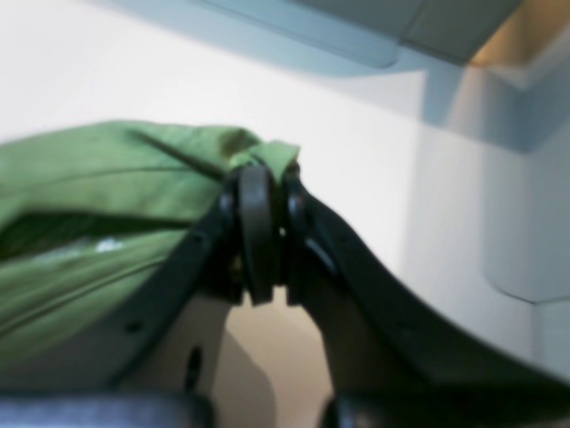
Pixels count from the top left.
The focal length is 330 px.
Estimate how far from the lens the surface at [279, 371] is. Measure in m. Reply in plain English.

From where the picture was taken, the surface at [279, 371] is about 0.251 meters away.

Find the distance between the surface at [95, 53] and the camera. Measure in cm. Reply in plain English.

The z-distance from the camera to the surface at [95, 53] is 31.8 centimeters.

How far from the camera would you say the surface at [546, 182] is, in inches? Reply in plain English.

The z-distance from the camera to the surface at [546, 182] is 14.2 inches.

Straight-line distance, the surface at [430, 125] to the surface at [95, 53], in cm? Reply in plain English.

A string stretched from the surface at [430, 125] to the surface at [95, 53] would measure 36.5 centimeters.

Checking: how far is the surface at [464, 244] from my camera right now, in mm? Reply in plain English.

Along the camera's viewing axis, the surface at [464, 244] is 330 millimeters out.

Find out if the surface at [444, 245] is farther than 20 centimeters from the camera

yes

